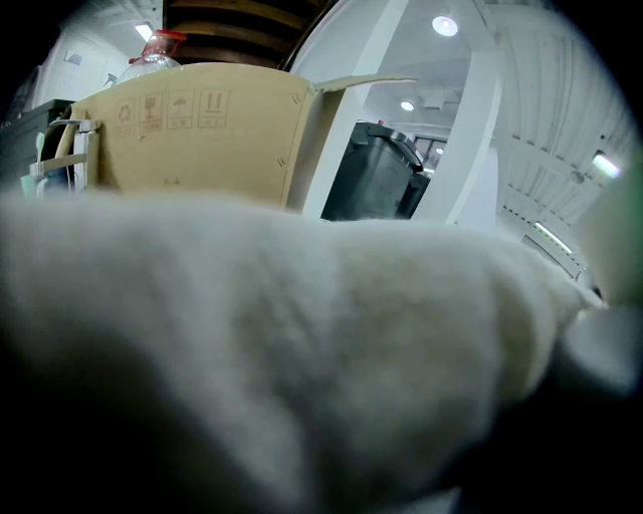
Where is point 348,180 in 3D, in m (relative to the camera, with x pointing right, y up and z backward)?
(0.148, 0.412, -0.751)

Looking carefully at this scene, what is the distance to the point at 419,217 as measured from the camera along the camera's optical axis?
0.95 meters

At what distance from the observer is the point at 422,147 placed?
410.8 centimetres

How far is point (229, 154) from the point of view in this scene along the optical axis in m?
0.22

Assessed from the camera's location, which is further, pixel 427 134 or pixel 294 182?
pixel 427 134

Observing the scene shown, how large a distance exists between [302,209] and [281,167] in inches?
12.71

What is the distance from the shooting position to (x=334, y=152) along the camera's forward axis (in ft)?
1.67

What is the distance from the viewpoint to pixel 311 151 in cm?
54.5

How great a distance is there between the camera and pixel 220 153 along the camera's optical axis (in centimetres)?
21.5

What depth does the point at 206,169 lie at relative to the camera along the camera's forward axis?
0.22 meters

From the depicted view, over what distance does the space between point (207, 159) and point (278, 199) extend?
0.17m

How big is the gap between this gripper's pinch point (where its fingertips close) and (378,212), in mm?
901

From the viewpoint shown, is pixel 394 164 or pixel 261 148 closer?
pixel 261 148

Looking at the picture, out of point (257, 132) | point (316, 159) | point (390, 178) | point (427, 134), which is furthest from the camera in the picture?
point (427, 134)

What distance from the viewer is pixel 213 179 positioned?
244 millimetres

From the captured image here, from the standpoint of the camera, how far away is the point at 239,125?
195mm

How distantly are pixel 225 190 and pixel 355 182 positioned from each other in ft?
2.11

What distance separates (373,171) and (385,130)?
20.9 centimetres

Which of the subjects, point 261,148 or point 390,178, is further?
point 390,178

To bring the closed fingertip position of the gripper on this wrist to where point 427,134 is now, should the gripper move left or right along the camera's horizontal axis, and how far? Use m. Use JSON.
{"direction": "right", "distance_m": 3.704}

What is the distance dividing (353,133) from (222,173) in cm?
68.5

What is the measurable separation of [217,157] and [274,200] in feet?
0.50

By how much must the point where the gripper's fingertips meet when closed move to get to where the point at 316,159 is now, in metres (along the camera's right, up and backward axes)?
(-0.021, 0.426, -0.406)

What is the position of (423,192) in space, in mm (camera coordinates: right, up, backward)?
(827, 522, -1024)

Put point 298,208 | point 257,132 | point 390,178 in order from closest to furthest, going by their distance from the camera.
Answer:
1. point 257,132
2. point 298,208
3. point 390,178

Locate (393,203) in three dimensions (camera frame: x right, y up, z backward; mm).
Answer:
(476, 353, -903)
